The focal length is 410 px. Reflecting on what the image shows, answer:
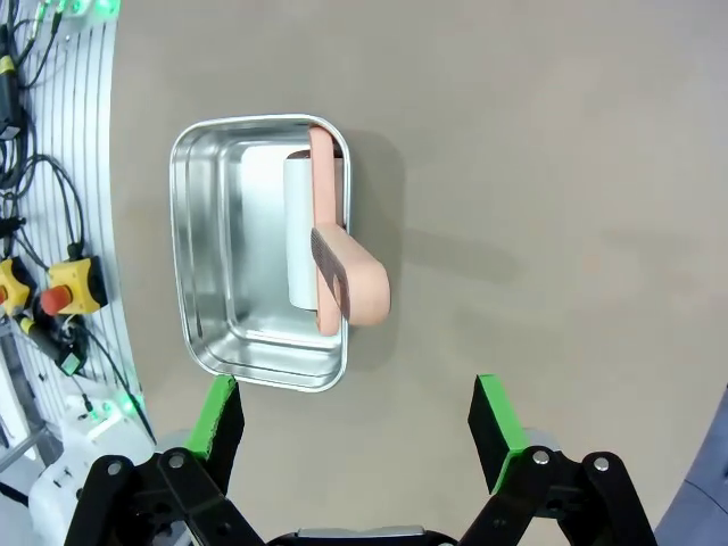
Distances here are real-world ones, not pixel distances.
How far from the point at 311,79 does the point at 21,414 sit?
0.98 metres

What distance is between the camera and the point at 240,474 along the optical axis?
0.40 m

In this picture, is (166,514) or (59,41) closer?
(166,514)

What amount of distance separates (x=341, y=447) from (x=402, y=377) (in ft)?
0.32

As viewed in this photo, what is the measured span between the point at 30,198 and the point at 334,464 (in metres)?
0.67

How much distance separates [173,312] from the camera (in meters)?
0.36

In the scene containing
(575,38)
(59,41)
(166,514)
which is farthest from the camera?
(59,41)

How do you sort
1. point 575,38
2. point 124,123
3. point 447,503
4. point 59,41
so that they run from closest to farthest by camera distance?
point 575,38, point 124,123, point 447,503, point 59,41

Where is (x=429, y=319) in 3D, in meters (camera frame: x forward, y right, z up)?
(0.312, 0.049, -0.030)

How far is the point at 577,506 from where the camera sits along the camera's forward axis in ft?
0.28

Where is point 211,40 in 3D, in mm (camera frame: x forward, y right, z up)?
(282, -126, 196)

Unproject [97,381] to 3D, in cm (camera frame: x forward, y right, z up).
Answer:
(61.8, -48.2, -18.3)

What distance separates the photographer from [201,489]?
78 mm

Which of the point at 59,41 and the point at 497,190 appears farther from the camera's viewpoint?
the point at 59,41

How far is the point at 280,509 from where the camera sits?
406mm

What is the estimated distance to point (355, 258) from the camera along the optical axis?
156mm

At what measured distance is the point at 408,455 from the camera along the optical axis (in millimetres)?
352

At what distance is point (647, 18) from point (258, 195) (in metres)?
0.34

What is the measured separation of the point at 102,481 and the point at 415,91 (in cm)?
28.2

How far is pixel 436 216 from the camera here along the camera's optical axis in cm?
29.0

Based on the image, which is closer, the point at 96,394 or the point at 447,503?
the point at 447,503

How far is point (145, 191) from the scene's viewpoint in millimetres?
329

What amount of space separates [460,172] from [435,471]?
0.26m
